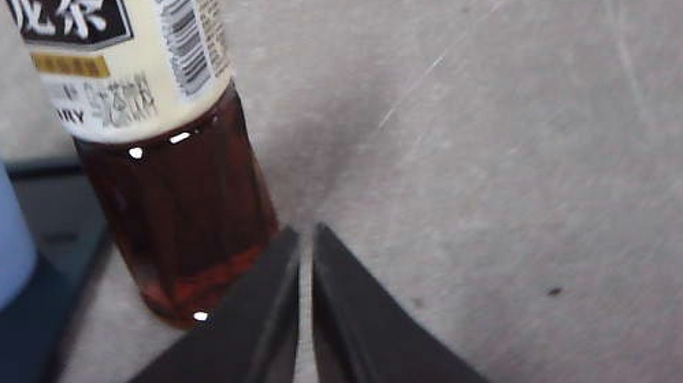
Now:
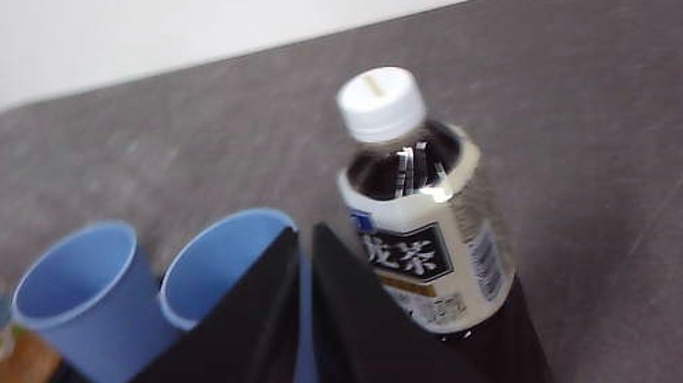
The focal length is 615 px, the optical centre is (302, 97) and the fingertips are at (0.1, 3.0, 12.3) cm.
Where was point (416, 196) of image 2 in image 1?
out of view
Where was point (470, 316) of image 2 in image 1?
[160, 115]
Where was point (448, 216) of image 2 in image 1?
out of view
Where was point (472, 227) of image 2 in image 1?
out of view
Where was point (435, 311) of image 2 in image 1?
[110, 103]
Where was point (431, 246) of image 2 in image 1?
out of view
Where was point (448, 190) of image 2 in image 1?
out of view
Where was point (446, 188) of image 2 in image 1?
out of view
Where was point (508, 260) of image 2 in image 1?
[221, 54]
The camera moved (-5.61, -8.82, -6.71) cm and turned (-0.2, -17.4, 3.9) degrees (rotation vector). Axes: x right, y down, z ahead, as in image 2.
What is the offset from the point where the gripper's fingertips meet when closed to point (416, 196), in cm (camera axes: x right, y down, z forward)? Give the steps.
Match in image 1: out of view, so can't triangulate
Depth ~ 24.0 cm
Right of the camera = (x - centre x) * depth / focal length = (416 - 302) * 24.0 / 615 = 4.4 cm
Down from the camera = (y - centre y) * depth / focal length = (196 - 97) * 24.0 / 615 = 3.9 cm
Offset = (right, down, depth) - fingertips = (4.4, 3.9, 24.0) - (0.1, 3.0, 12.3) = (4.3, 0.9, 11.7) cm
Between the fingers? no
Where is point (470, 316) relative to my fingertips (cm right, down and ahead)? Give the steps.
Match in image 1: (160, 115)
Lens distortion: small
Without the rotation = (160, 115) rotated by (0.2, 17.4, -3.9) degrees = (351, 116)
Disparity in y = 116 - 316 = -200 px
Pixels from centre = 116 - 97 = 19 px
Depth = (focal length * move down - pixels from centre * move ahead) / disparity = (615 * (-8.82) - 19 * (-6.71)) / (-200) = (-5424.3 - (-127.49)) / (-200) = -5296.81 / (-200) = 26.5 cm
Right of the camera = (x - centre x) * depth / focal length = (470 - 302) * 26.5 / 615 = 7.2 cm
Down from the camera = (y - centre y) * depth / focal length = (316 - 97) * 26.5 / 615 = 9.4 cm
Offset = (right, down, depth) - fingertips = (7.2, 9.4, 26.5) - (0.1, 3.0, 12.3) = (7.1, 6.4, 14.2) cm
Between the fingers? no
